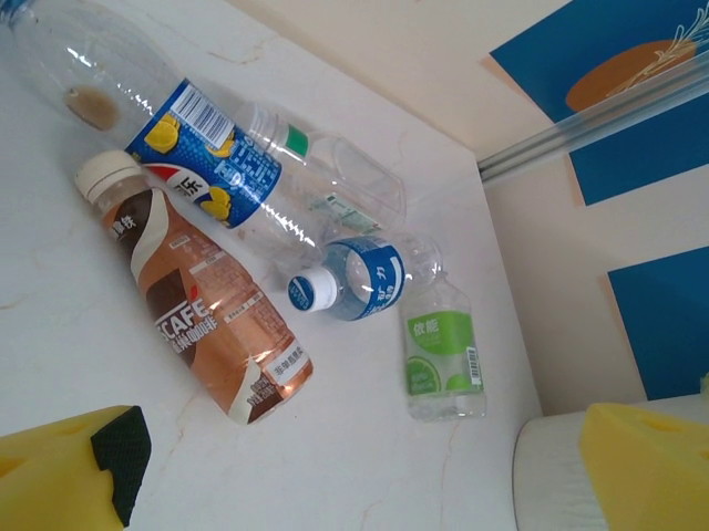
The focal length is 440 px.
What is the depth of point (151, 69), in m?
0.235
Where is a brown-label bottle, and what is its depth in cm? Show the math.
Location: (217, 320)
Endpoints: (125, 199), (279, 402)
Size in the image = sqrt((279 - 125)**2 + (402 - 199)**2) = 255 px
Actual size ~ 13.4 cm
Distance = focal length * actual size / size in the image = 440 * 13.4 / 255 = 23.1 cm
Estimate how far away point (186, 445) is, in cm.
24.4
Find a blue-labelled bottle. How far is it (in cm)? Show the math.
Location: (366, 271)
Endpoints: (358, 236), (370, 314)
Size in the image = sqrt((370 - 358)**2 + (314 - 236)**2) = 79 px
Actual size ~ 6.0 cm
Distance = focal length * actual size / size in the image = 440 * 6.0 / 79 = 33.4 cm
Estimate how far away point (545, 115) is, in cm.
67.0
